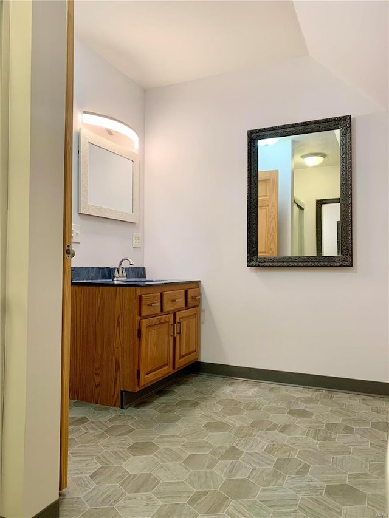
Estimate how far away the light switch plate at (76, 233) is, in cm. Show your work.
Edges: (76, 224), (76, 243)
Actual size ~ 13.2 cm
Size in the image = 243 - 224 = 19 px
Focal length ~ 400 px
Depth = focal length * actual size / size in the image = 400 * 13.2 / 19 = 277.9 cm
